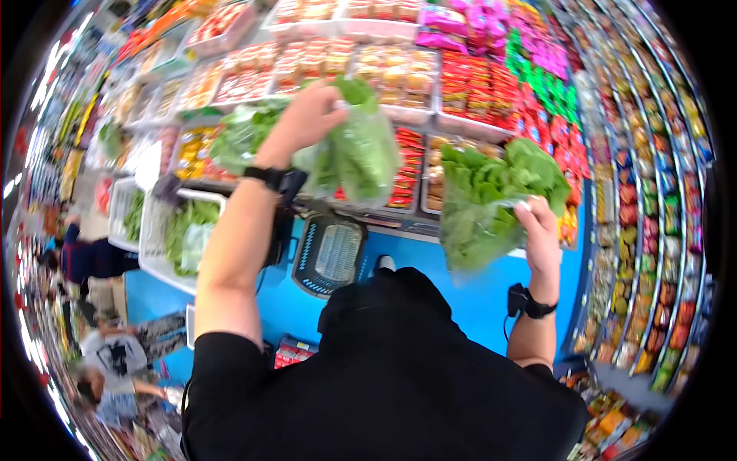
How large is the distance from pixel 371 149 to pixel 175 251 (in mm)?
1142

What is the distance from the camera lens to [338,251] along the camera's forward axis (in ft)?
5.41

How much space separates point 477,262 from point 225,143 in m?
0.85

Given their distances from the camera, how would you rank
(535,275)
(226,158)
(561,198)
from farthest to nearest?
1. (226,158)
2. (561,198)
3. (535,275)

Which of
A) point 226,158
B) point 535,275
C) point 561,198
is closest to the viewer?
point 535,275

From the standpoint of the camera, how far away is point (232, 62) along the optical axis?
2.351 ft

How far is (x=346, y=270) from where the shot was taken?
1.63 metres

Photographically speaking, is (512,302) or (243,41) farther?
(243,41)

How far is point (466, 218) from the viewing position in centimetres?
43.3

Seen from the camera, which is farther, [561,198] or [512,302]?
[561,198]

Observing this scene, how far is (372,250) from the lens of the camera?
5.389ft

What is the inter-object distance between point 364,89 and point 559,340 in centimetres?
268.2

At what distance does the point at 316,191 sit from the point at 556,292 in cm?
54.2

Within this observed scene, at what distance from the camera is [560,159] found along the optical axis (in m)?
0.73

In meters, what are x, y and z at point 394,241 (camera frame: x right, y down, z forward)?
(0.225, 0.146, 1.653)

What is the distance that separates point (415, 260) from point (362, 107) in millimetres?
1330

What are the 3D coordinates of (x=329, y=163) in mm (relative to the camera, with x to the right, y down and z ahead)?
(-68, -116, 462)

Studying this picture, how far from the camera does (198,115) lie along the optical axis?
2.866 ft

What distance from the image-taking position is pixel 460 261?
17.69 inches

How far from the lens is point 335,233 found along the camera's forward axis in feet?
5.43

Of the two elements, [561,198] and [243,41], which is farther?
[243,41]

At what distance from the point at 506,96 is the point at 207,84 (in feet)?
4.05

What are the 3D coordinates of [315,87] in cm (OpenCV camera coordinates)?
(-7.6, -21.2, 32.6)
